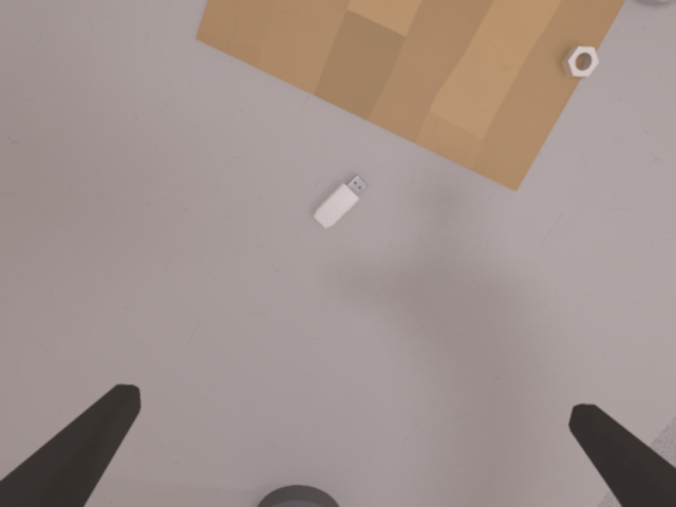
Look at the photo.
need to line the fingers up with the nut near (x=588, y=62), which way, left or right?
right

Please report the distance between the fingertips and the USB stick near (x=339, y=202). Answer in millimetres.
about 267 mm

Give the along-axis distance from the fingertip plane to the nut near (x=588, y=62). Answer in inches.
about 10.5 in

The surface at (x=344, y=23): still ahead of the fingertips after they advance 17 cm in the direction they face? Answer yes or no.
yes

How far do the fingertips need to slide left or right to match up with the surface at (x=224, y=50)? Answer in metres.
left by 0.083 m

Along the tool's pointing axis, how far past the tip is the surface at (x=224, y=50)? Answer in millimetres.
about 273 mm

